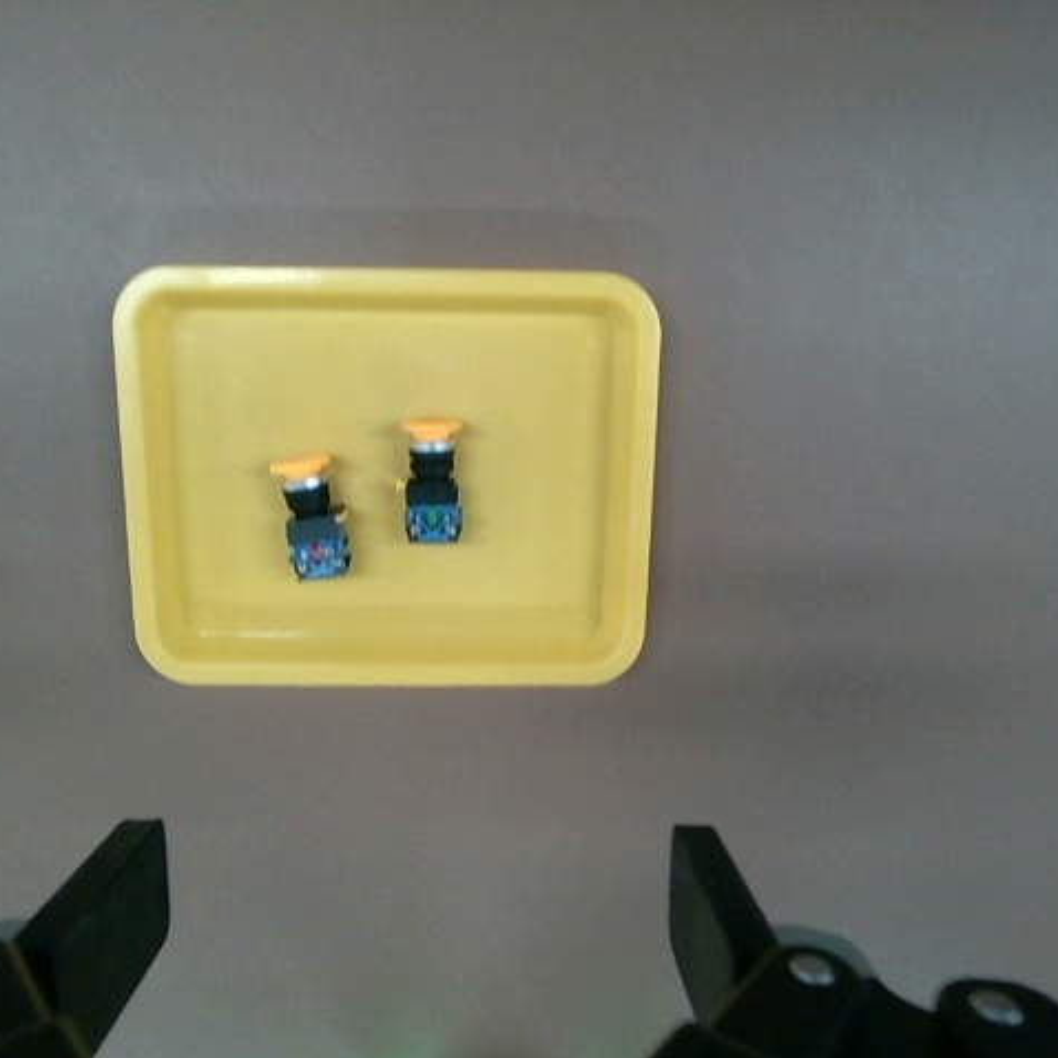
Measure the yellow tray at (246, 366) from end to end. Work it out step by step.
Real size ≈ 33.2 cm
Endpoints: (125, 474), (652, 479)
Apparent size = √((652 - 125)² + (479 - 474)²) = 527 px
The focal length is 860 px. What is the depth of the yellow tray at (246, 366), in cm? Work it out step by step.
Depth = focal length · real size / apparent size = 860 · 33.2 / 527 = 54.2 cm
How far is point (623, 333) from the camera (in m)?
0.538
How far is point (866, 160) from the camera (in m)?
0.531
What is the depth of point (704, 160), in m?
0.529
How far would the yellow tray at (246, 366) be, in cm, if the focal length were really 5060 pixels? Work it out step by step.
Depth = focal length · real size / apparent size = 5060 · 33.2 / 527 = 318.8 cm
